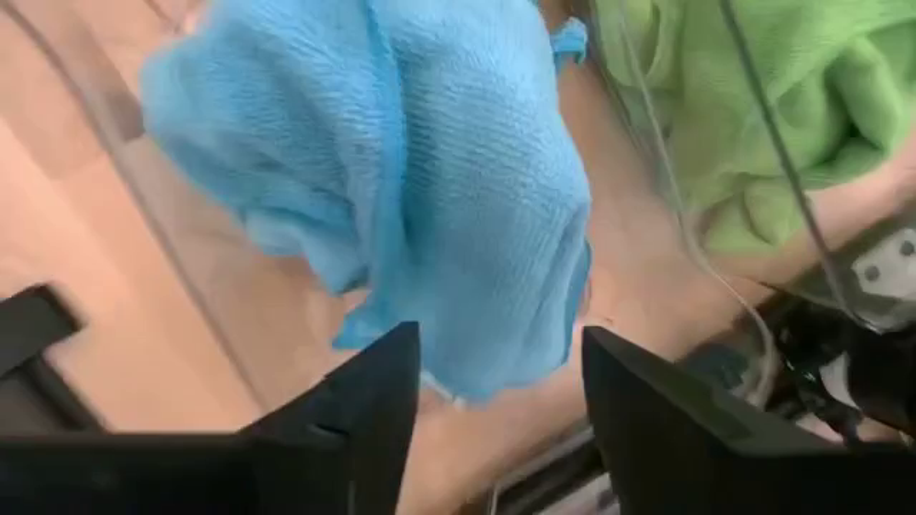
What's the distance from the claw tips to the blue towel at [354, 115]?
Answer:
About 2.5 inches
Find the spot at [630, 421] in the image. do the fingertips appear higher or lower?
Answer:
Higher
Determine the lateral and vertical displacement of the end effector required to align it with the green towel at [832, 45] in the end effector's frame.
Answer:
Right: 5.3 inches, up: 2.8 inches
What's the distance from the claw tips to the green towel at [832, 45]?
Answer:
About 7.2 inches
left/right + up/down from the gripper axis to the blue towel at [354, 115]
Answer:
Left: 1.4 inches, up: 1.9 inches
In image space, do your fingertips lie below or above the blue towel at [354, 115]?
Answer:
Below
